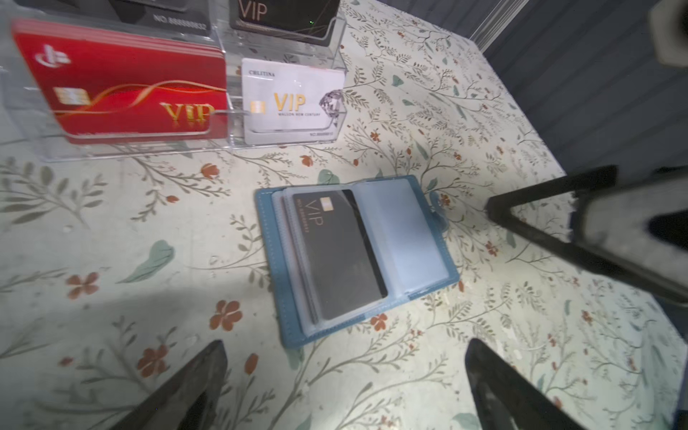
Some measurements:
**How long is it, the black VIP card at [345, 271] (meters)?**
0.09 meters, roughly.

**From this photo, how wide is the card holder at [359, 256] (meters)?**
roughly 0.10 meters

